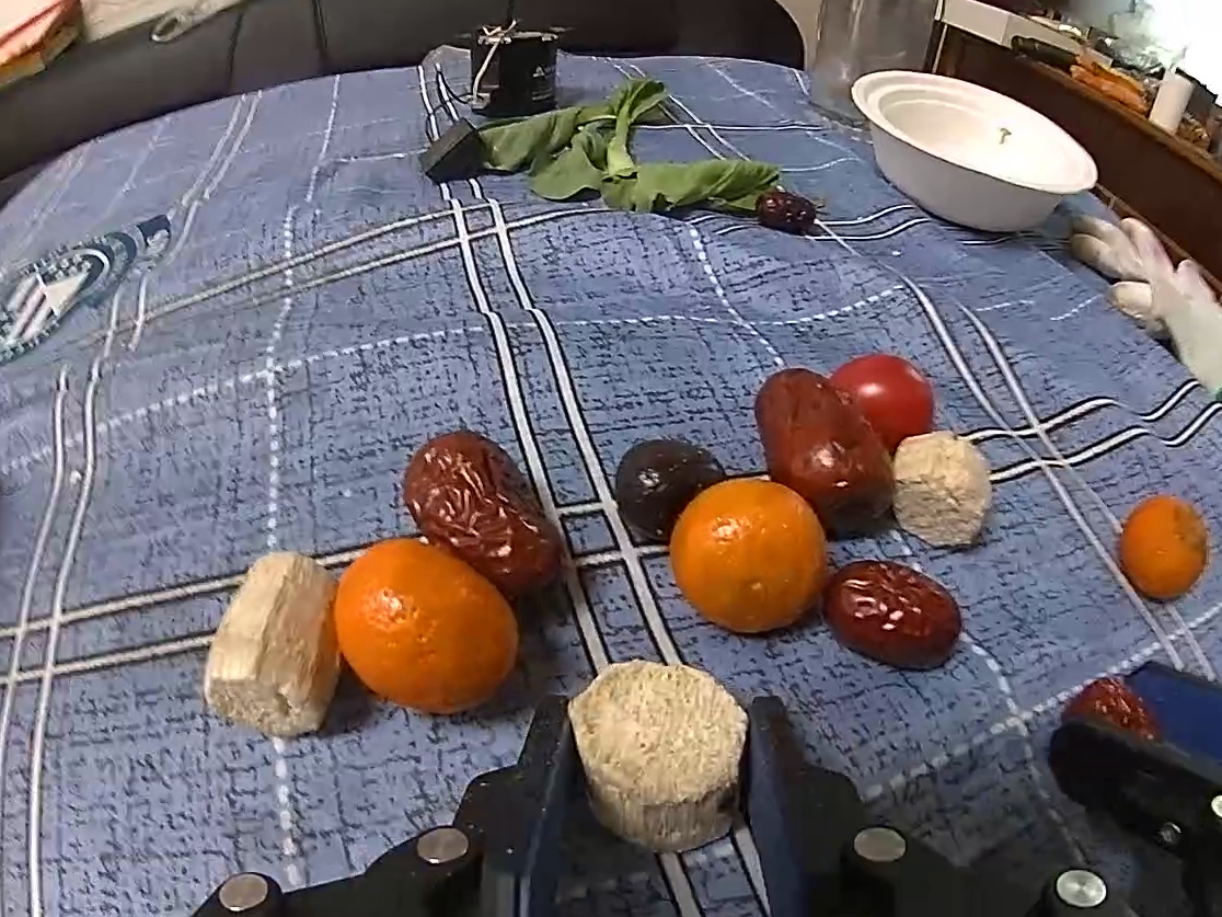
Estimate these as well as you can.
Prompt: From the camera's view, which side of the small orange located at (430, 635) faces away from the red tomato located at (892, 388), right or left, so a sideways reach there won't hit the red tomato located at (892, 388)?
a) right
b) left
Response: b) left

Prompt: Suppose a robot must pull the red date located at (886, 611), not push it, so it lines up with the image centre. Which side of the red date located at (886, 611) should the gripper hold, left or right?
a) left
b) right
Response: a) left

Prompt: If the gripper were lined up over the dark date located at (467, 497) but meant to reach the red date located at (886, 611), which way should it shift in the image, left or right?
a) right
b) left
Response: a) right

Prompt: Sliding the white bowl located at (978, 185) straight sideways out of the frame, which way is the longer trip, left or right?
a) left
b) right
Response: a) left

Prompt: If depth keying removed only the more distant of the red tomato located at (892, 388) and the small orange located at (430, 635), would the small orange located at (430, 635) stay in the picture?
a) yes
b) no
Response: a) yes

